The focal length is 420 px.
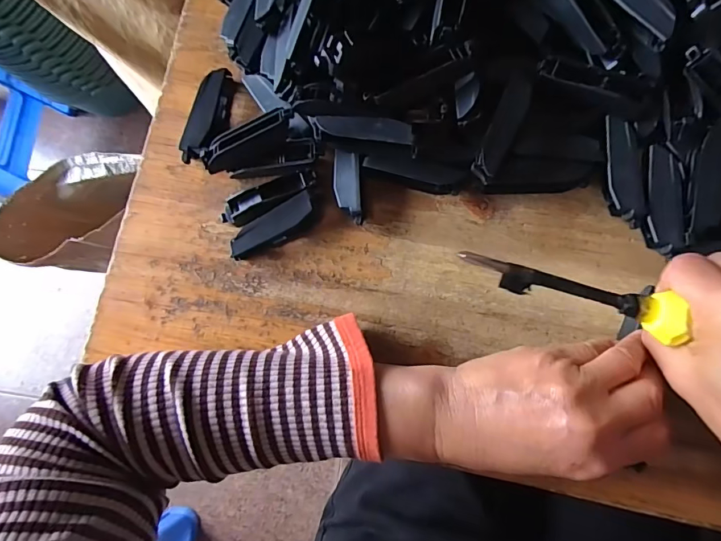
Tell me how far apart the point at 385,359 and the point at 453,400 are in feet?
0.21

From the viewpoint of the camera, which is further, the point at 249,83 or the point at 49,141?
the point at 49,141

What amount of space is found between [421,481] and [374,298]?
218mm

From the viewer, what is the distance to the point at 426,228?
11.56 inches

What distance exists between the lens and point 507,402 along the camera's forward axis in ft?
0.69

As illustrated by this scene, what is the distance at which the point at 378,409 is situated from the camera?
0.732ft

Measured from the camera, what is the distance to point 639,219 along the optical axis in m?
0.26

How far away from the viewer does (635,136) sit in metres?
0.27

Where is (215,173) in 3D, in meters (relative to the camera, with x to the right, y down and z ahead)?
(-0.106, -0.071, 0.314)

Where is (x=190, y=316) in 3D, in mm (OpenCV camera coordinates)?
(-120, 33, 305)

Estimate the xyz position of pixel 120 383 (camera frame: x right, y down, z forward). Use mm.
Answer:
(-130, 62, 236)

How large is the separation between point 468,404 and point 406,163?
15.9cm

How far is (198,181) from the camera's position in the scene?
323 mm

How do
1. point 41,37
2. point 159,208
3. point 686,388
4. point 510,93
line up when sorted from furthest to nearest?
point 41,37 > point 159,208 > point 510,93 > point 686,388

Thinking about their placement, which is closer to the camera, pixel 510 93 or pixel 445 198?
pixel 510 93

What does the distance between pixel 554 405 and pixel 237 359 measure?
172 mm

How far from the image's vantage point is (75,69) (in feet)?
3.40

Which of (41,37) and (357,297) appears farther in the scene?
(41,37)

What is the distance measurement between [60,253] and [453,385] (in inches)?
22.29

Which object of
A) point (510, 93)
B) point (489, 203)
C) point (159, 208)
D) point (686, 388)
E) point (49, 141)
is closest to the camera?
point (686, 388)

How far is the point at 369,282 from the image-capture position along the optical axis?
293mm

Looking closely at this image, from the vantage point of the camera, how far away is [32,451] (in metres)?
0.21

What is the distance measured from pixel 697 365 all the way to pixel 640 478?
4.05 inches
